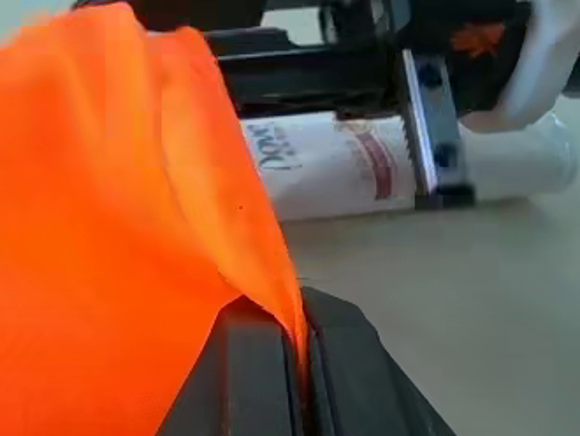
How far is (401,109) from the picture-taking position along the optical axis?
0.17m

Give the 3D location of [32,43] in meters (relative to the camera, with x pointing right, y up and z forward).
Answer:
(-0.054, 0.037, 0.142)

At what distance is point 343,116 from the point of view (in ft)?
0.67

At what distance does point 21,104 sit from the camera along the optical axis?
13.6 cm

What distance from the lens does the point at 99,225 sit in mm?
123

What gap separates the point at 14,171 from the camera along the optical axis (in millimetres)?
131

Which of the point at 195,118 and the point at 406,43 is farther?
the point at 406,43

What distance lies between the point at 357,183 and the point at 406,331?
56 mm

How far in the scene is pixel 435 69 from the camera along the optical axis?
17.3 centimetres

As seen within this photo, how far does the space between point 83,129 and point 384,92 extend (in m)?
0.09

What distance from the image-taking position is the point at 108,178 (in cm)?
12.3

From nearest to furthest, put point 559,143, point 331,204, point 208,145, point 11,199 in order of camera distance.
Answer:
1. point 208,145
2. point 11,199
3. point 331,204
4. point 559,143

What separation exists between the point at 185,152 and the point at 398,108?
0.330 ft

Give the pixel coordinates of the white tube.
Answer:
[396,166]

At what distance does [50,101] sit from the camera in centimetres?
13.5

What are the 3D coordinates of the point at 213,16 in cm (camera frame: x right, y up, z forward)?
(-2.0, 5.3, 18.4)

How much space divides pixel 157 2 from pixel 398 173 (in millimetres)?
109

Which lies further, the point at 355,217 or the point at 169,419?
the point at 355,217
